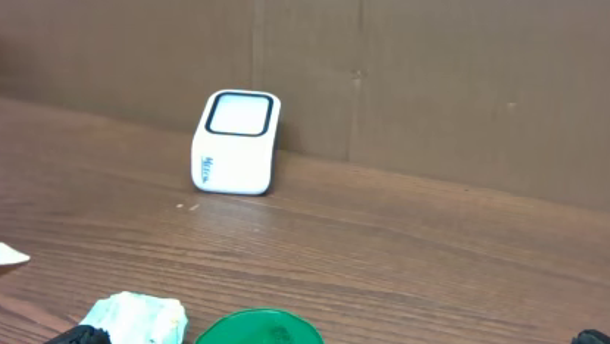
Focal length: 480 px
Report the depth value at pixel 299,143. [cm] 67.2 centimetres.
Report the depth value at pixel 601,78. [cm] 49.8 centimetres.
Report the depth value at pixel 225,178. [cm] 54.0 centimetres.
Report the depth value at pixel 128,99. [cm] 75.5 centimetres.
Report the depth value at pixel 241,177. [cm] 53.8 centimetres.
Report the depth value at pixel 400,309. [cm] 38.3 centimetres.
